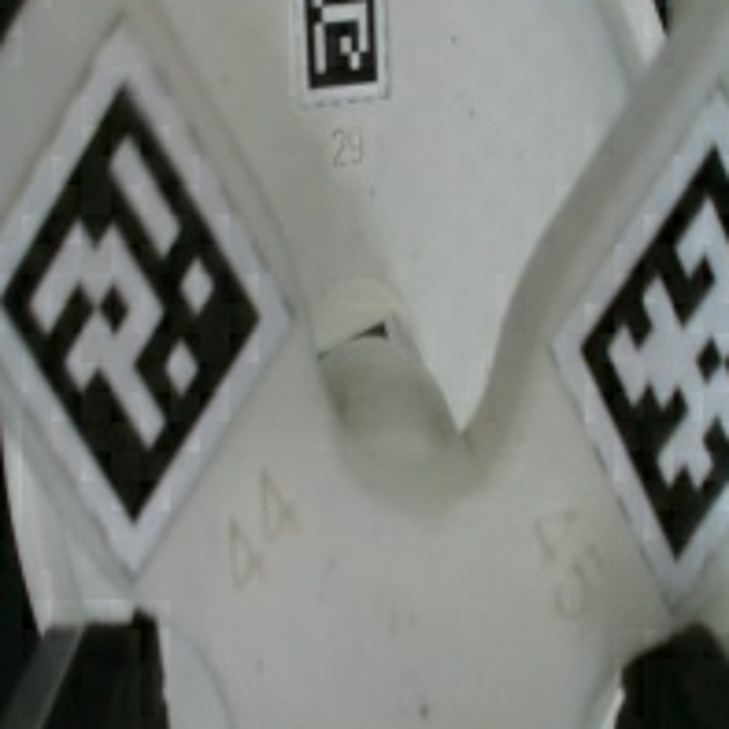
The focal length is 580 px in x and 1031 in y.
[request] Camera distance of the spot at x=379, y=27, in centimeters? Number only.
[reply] 16.3
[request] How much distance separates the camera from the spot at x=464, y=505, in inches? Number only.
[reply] 2.5
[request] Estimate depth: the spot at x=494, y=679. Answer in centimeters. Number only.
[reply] 6.5
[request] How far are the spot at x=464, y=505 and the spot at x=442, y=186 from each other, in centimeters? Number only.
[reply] 11.4
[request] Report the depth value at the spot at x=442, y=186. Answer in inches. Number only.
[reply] 6.7
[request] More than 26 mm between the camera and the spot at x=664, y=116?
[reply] yes
